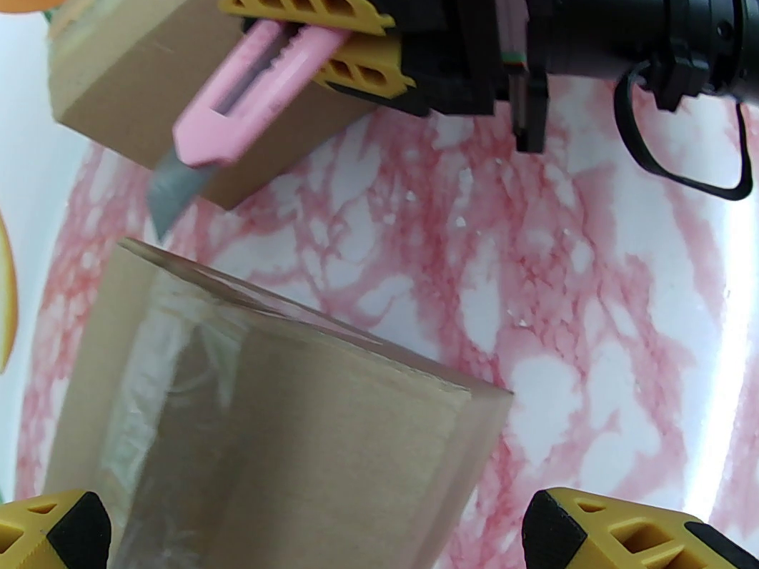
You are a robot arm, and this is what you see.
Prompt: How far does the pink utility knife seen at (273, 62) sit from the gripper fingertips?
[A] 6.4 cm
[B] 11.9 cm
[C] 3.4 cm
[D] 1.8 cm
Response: [B] 11.9 cm

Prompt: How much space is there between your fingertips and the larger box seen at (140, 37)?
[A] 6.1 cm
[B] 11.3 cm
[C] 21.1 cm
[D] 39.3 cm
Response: [C] 21.1 cm

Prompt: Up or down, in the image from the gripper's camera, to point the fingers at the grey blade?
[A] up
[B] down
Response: [A] up

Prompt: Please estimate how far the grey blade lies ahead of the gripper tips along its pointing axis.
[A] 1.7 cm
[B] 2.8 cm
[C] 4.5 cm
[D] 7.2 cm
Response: [D] 7.2 cm

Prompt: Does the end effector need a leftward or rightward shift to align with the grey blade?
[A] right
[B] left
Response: [B] left

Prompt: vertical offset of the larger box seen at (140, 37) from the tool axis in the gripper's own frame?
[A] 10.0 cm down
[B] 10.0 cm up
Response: [B] 10.0 cm up

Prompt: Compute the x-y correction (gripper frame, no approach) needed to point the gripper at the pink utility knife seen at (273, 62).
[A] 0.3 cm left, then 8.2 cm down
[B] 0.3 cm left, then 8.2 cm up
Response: [B] 0.3 cm left, then 8.2 cm up

